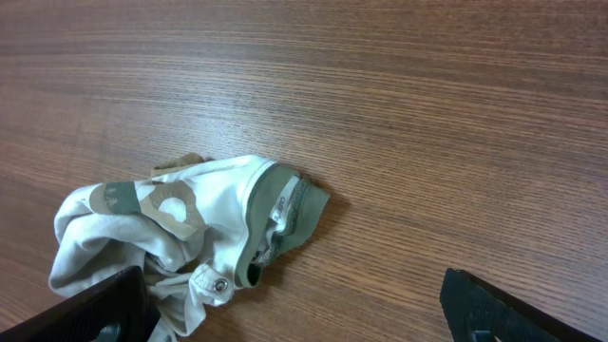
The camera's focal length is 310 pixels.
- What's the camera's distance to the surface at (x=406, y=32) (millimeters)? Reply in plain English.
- The depth is 217 millimetres.
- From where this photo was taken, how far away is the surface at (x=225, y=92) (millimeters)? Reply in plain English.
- Estimated at 260 millimetres.
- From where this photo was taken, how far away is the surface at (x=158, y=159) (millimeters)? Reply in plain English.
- It's about 275 millimetres away.
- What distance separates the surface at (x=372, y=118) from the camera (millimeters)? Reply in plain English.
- Close to 218 millimetres.
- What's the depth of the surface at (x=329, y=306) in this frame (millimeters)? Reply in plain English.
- Estimated at 214 millimetres.
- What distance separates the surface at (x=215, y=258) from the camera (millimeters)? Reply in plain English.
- It's 234 millimetres away.
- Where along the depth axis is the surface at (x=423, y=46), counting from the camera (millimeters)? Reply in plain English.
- I'd estimate 213 millimetres.
